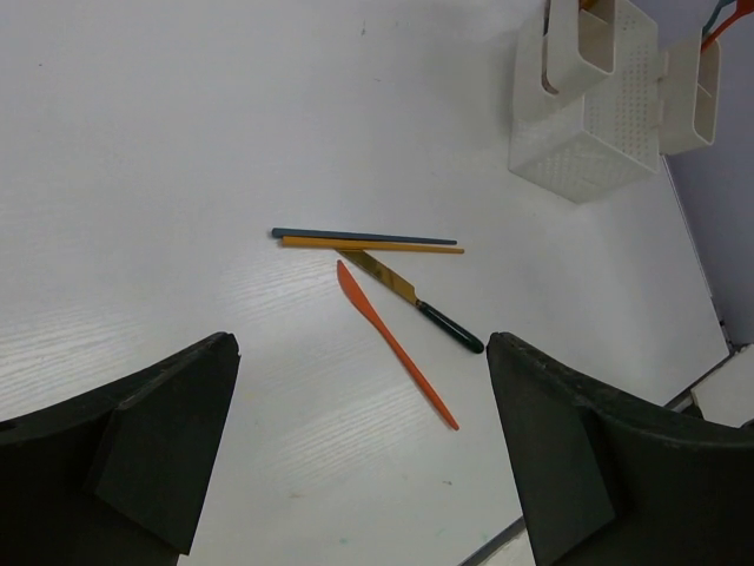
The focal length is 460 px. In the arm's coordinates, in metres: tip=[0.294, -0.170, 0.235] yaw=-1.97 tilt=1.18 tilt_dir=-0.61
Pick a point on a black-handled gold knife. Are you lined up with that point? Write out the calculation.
Black-handled gold knife: pixel (378, 270)
Going straight down, the gripper lands at: (235, 375)
Gap right in the picture ~ 0.119 m
Gap up in the picture ~ 0.096 m
Picture right, in the arm's axes = (cos(yaw), sin(yaw)) = (cos(-1.97), sin(-1.97)) = (-0.389, -0.921)
Picture up, in the arm's axes = (-sin(yaw), cos(yaw)) = (0.921, -0.389)
Move = gap right * picture right + gap up * picture up = 0.119 * (-0.389, -0.921) + 0.096 * (0.921, -0.389) = (0.042, -0.147) m
Target = tip + move = (0.294, -0.170) + (0.042, -0.147) = (0.336, -0.317) m
Length of the move = sqrt(0.042**2 + (-0.147)**2) = 0.153 m
Lined up (within 0.02 m)? 0.153 >= 0.02, so no
